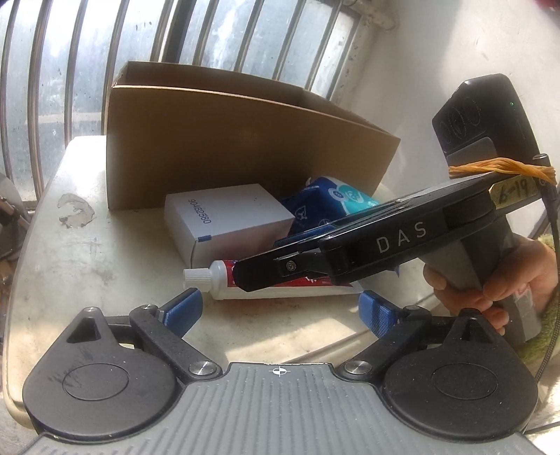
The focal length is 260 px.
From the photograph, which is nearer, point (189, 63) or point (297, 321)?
point (297, 321)

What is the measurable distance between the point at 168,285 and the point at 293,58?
748mm

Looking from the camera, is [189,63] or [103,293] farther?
[189,63]

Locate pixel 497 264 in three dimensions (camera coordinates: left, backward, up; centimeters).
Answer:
(-12.7, -11.4, -2.0)

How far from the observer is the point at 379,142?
0.316m

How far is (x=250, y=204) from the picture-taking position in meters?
0.215

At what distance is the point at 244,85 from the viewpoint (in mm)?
435

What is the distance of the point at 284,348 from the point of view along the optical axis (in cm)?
15.9

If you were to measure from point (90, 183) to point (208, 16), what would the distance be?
0.559 m

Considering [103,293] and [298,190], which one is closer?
[103,293]

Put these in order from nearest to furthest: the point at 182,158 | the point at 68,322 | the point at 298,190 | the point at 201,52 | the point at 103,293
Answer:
the point at 68,322 < the point at 103,293 < the point at 182,158 < the point at 298,190 < the point at 201,52

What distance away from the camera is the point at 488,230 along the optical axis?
0.359 feet

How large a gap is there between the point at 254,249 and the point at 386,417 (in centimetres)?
17.4

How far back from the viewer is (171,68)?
13.76 inches

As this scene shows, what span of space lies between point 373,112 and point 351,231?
85.4 cm

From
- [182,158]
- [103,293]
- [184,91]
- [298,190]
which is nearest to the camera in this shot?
[103,293]

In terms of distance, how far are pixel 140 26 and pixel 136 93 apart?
0.564 meters

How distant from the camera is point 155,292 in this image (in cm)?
15.8

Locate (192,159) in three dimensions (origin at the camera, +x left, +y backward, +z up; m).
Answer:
(0.076, -0.210, 0.061)

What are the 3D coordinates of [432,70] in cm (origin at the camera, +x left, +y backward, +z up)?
(-44.4, -56.5, 46.9)

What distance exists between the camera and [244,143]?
8.86 inches

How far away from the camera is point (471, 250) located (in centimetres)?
11.4

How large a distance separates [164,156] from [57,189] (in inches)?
5.39
